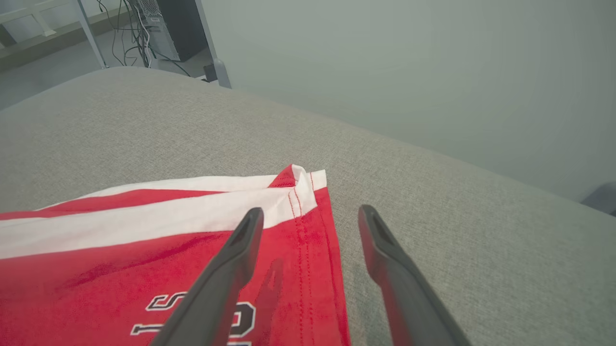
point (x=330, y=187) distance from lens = 195 millimetres.
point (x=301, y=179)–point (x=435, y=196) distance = 107 millimetres.
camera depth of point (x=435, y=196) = 187 millimetres.
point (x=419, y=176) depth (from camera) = 203 millimetres.
